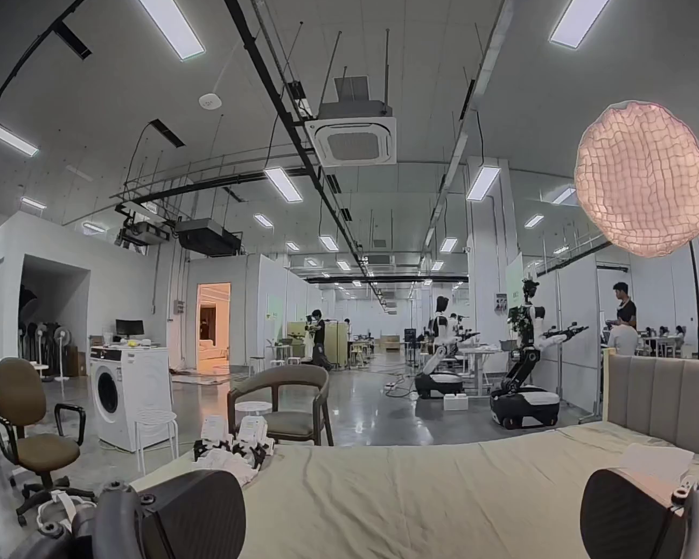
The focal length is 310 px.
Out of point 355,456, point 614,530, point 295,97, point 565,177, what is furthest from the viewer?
point 565,177

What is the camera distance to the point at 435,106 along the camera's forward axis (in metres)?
5.13

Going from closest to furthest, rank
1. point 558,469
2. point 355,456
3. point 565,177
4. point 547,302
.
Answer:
point 558,469, point 355,456, point 547,302, point 565,177

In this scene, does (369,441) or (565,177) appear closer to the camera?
(369,441)

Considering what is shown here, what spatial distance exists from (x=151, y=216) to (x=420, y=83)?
21.426 feet

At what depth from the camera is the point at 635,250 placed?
3.771 feet

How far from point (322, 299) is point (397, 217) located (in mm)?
3232

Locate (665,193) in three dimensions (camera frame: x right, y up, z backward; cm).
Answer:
(145.8, 50.2, -87.7)

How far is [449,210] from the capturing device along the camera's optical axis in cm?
754.0

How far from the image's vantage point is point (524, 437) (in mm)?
1077

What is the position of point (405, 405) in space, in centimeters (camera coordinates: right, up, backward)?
(73.0, -173.3, -389.0)

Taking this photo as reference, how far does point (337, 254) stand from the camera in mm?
8766

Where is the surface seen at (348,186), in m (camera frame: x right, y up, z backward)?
(-0.084, 2.545, -8.213)

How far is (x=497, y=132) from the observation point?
212.81 inches

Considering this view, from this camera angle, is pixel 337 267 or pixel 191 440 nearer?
pixel 191 440

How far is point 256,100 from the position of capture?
507.4 cm

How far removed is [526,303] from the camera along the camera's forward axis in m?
2.77

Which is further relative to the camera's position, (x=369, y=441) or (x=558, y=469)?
(x=369, y=441)

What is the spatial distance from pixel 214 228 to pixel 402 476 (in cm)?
712.0

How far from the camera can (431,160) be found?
6.85 m

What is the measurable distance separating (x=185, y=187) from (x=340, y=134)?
3.62 meters

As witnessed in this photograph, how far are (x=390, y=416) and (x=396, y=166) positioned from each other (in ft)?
19.36

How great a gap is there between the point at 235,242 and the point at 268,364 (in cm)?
318.1
